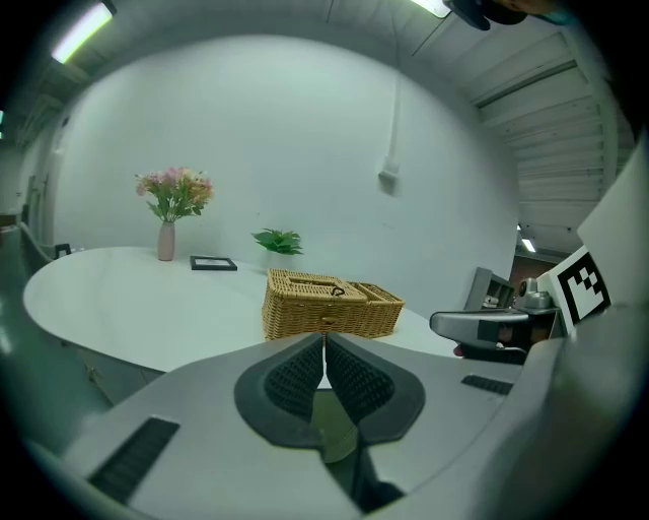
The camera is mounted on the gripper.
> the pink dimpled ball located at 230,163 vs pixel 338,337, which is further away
I'd need a view that shows the pink dimpled ball, and this one doesn't.
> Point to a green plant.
278,241
